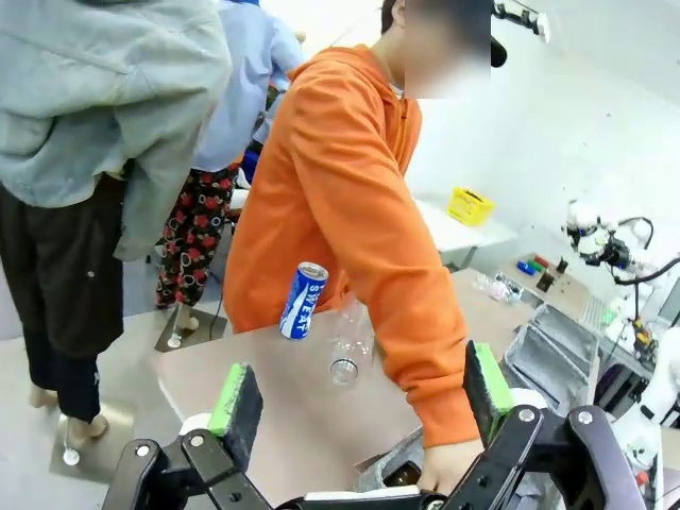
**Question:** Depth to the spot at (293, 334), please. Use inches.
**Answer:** It's roughly 25.6 in from the lens.

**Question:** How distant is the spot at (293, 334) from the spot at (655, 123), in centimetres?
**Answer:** Somewhere around 376.3 cm.

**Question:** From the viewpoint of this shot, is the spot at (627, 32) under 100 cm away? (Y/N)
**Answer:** N.

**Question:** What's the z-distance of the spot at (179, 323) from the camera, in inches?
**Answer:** 67.5 in, roughly.

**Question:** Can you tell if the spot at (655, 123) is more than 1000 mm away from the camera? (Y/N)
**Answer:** Y.

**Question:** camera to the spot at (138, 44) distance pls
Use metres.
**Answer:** It's about 0.423 m away.

